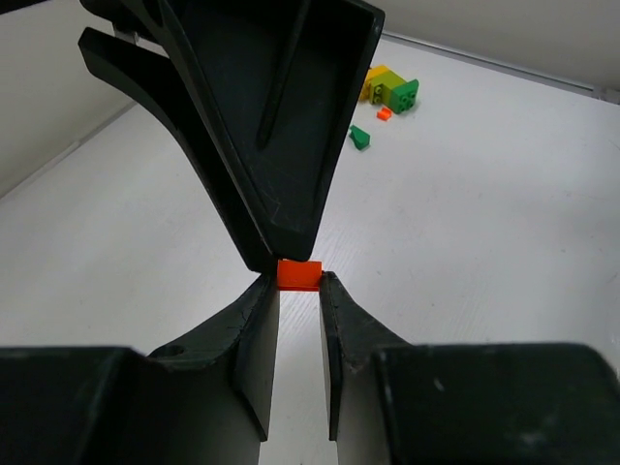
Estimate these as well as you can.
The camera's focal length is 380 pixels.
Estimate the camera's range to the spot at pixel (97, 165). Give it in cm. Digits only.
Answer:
51.6
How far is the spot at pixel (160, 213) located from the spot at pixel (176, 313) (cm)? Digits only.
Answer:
14.0
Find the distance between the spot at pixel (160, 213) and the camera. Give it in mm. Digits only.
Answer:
464
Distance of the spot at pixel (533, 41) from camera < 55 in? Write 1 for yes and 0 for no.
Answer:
1
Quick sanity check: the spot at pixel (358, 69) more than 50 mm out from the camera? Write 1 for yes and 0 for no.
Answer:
1
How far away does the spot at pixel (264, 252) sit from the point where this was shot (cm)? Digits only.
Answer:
14.9
